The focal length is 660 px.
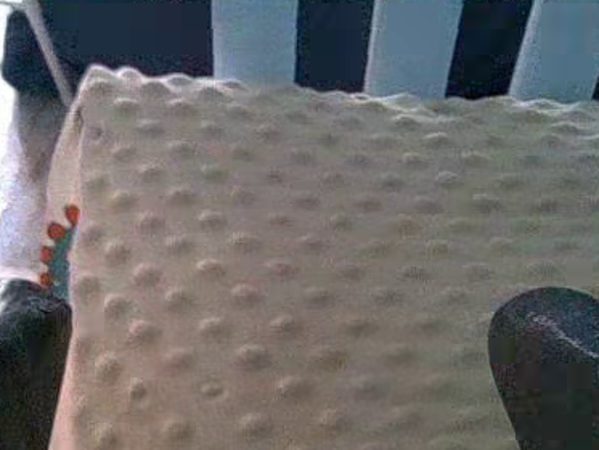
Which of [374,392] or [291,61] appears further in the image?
[291,61]

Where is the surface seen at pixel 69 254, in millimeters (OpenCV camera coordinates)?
(-96, 13, 266)

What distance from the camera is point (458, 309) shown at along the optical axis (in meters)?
0.256

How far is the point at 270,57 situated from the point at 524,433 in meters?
0.294

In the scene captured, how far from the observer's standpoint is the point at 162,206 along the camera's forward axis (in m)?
0.271

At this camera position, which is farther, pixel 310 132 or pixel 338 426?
pixel 310 132

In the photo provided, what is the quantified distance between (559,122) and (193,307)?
21.1 centimetres

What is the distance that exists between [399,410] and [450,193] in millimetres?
109

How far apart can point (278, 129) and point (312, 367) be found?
0.123 metres

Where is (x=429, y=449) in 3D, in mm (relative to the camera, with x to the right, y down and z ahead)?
(44, 76, 220)

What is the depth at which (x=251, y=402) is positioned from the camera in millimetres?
219

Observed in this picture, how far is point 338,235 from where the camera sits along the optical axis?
0.891 feet

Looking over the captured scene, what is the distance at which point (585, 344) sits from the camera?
0.263 ft

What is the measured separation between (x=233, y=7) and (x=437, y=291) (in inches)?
7.19

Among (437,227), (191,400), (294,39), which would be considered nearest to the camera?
(191,400)

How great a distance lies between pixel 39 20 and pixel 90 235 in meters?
0.625

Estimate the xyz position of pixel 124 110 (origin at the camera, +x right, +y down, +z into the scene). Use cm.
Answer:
(-8.1, -5.3, 30.2)

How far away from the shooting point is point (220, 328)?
0.236 m

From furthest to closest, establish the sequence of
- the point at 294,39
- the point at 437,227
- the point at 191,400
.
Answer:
the point at 294,39 → the point at 437,227 → the point at 191,400

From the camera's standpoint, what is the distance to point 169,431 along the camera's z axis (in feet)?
0.690

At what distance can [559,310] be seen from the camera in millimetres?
90

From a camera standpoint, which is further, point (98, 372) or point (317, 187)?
point (317, 187)

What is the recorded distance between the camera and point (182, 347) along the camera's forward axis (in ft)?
0.755
